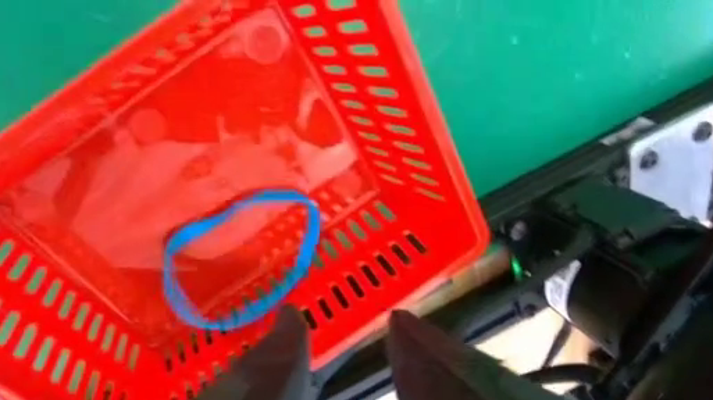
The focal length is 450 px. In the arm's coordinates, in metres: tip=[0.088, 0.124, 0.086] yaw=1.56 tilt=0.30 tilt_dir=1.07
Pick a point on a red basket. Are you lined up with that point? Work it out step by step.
Red basket: at (210, 204)
Going straight down, the gripper lands at: (281, 196)
Gap right in the image ≈ -0.028 m
Gap up in the image ≈ -0.001 m
Image right, in the arm's axes = (cos(yaw), sin(yaw)) = (cos(1.56), sin(1.56)) = (0.011, 1.000)
Image up, in the arm's axes = (-sin(yaw), cos(yaw)) = (-1.000, 0.011)
Move = gap right · image right + gap up · image up = -0.028 · (0.011, 1.000) + (-0.001) · (-1.000, 0.011) = (0.001, -0.028) m
Goal = tip + move = (0.088, 0.124) + (0.001, -0.028) = (0.089, 0.096) m
Length of the move = √(0.001² + (-0.028)²) = 0.028 m
Lined up (within 0.02 m)? 0.028 ≥ 0.02, so no
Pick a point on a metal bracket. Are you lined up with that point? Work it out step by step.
Metal bracket: at (678, 146)
Going straight down, the gripper lands at: (281, 196)
Gap right in the image ≈ 0.188 m
Gap up in the image ≈ 0.012 m
Image right, in the arm's axes = (cos(yaw), sin(yaw)) = (cos(1.56), sin(1.56)) = (0.011, 1.000)
Image up, in the arm's axes = (-sin(yaw), cos(yaw)) = (-1.000, 0.011)
Move = gap right · image right + gap up · image up = 0.188 · (0.011, 1.000) + 0.012 · (-1.000, 0.011) = (-0.010, 0.188) m
Goal = tip + move = (0.088, 0.124) + (-0.010, 0.188) = (0.078, 0.312) m
Length of the move = √((-0.010)² + 0.188²) = 0.188 m
Lined up (within 0.02 m)? 0.188 ≥ 0.02, so no
